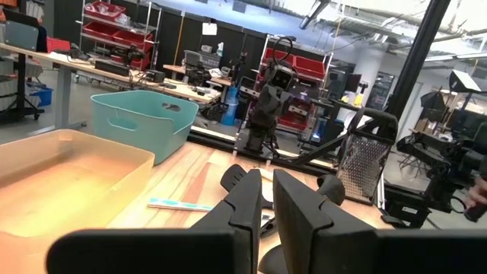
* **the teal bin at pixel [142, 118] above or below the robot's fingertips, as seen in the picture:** Above
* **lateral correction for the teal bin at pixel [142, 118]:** Left
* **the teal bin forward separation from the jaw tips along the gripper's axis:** 37.9cm
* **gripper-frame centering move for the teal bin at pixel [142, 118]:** Left 21.7cm, down 7.3cm
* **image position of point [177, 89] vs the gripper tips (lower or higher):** Higher
